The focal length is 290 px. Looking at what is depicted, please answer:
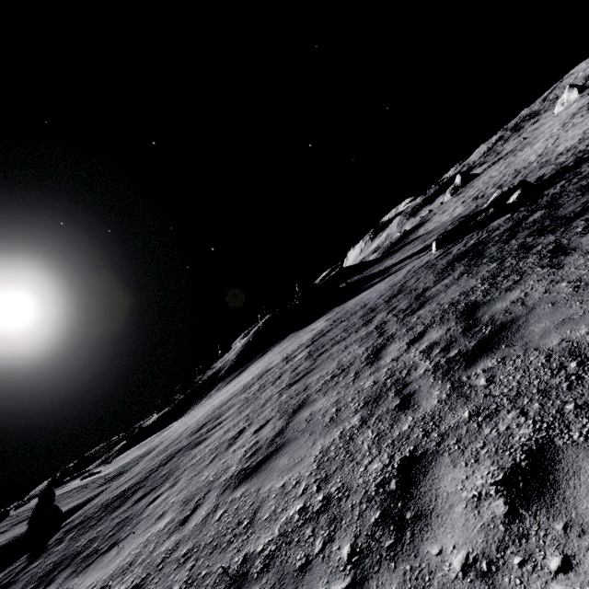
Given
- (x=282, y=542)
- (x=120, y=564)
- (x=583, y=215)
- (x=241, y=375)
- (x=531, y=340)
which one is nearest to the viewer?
(x=282, y=542)

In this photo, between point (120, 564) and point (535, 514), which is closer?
point (535, 514)

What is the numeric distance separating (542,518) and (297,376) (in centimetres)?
803

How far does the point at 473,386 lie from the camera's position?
138 inches

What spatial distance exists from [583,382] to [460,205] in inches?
2692

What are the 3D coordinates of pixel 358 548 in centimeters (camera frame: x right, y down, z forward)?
(53, 212, 246)

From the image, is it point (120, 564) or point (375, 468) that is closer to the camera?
point (375, 468)

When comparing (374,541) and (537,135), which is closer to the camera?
(374,541)

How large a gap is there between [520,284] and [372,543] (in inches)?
202

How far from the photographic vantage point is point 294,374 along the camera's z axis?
1040cm

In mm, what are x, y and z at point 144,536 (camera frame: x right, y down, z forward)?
(-2779, 4489, 5473)

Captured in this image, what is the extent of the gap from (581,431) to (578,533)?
0.83 metres

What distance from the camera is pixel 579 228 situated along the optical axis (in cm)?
633

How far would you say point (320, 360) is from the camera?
9.80 m

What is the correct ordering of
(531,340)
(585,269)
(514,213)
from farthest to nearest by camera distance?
(514,213), (585,269), (531,340)

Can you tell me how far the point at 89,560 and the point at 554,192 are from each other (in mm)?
19047

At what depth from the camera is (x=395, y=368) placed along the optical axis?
17.7 ft

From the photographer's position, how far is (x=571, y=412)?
2.40 metres

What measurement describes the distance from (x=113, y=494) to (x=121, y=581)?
22.5 feet

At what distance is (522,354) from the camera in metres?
3.50

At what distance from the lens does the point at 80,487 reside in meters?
15.4

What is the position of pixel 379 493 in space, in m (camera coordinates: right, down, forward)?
(0.83, 1.94, 2.86)

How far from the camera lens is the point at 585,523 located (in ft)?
5.58
